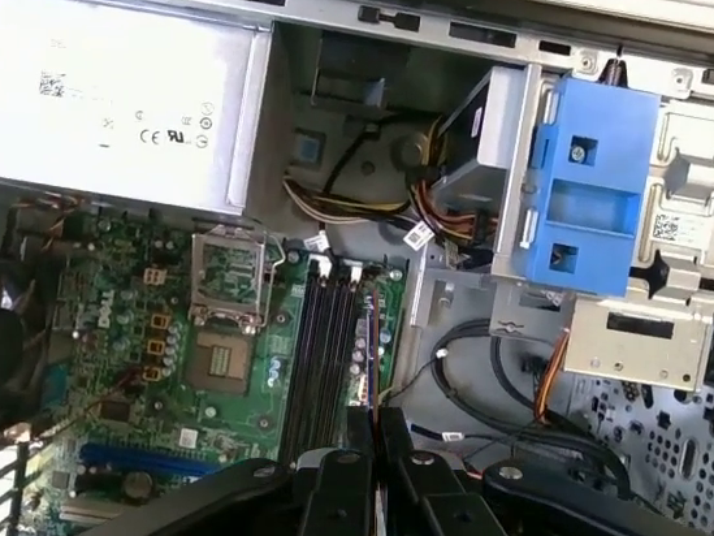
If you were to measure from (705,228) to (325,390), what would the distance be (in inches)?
9.31

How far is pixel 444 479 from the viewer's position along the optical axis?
10.7 cm

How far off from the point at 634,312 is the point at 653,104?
3.32 inches

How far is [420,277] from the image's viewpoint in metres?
0.365

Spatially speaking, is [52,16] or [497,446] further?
[497,446]

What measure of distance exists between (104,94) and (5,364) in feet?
0.512

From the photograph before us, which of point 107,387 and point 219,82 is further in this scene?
point 107,387

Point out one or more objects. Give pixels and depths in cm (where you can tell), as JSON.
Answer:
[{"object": "ram", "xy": [372, 362]}, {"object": "blue drive caddy", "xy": [584, 185], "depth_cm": 20.9}]

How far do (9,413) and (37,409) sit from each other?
0.026 metres

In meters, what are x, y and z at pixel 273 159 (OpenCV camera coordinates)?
(-0.045, -0.059, 0.279)

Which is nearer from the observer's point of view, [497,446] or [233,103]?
[233,103]

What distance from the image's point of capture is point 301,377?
1.152 feet

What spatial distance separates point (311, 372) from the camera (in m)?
0.351

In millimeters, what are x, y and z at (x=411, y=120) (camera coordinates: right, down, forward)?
(38, -104, 368)

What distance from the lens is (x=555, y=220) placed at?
213 mm

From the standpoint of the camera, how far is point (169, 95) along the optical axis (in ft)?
0.687

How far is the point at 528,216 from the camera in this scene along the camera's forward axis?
21.2 cm

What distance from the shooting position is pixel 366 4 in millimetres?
204
